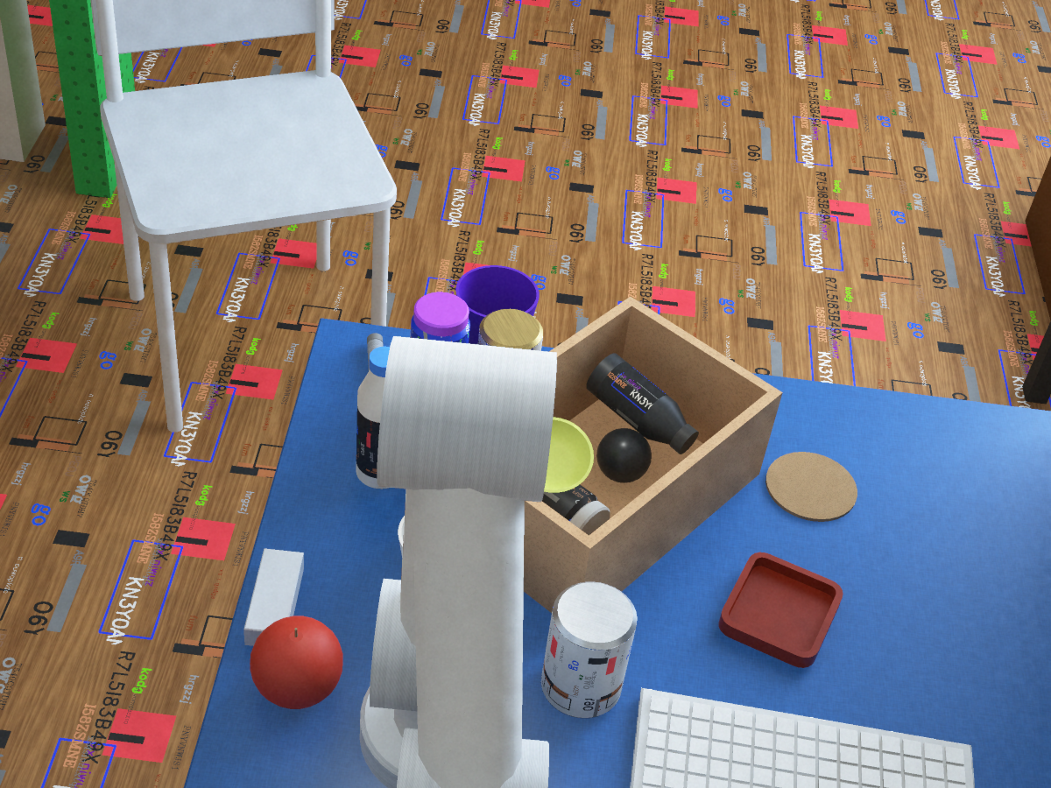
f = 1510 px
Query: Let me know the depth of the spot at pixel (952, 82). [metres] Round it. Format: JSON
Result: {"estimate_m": 3.9}
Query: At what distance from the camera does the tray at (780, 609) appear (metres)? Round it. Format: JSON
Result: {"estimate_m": 1.5}
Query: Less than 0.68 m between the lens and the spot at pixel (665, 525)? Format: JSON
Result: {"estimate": false}
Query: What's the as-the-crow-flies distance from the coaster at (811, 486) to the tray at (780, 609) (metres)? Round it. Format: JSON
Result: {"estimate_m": 0.2}
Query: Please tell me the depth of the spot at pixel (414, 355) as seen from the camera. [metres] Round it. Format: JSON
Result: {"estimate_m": 1.0}
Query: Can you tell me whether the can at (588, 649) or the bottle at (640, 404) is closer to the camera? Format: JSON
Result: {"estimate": "can"}
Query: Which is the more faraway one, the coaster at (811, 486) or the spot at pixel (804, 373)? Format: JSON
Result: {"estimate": "spot at pixel (804, 373)"}
